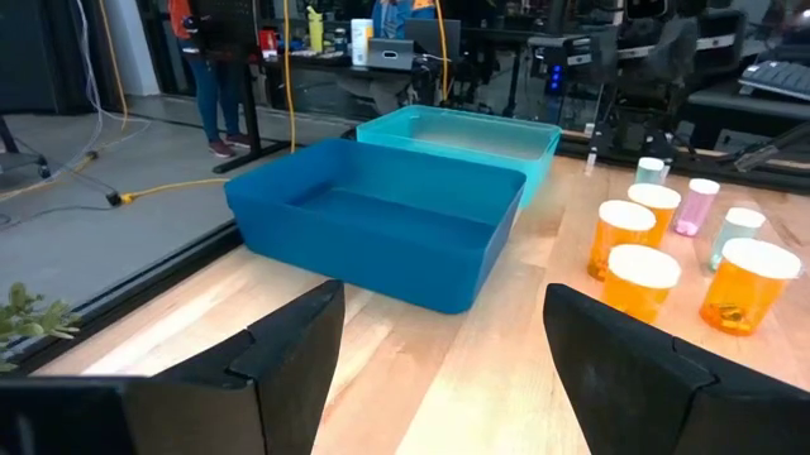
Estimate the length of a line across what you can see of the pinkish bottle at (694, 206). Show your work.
True size ≈ 6.6 cm
Endpoints: (681, 234), (707, 179)
Apparent size = √((707 − 681)² + (234 − 179)²) = 61 px
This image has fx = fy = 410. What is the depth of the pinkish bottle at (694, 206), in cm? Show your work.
Distance from the camera = focal length × true size ÷ apparent size = 410 × 6.6 ÷ 61 = 44.4 cm
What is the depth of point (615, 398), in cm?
7.4
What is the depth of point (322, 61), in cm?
210.3
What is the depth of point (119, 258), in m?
1.75
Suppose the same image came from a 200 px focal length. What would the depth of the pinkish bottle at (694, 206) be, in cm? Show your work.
Distance from the camera = focal length × true size ÷ apparent size = 200 × 6.6 ÷ 61 = 21.6 cm
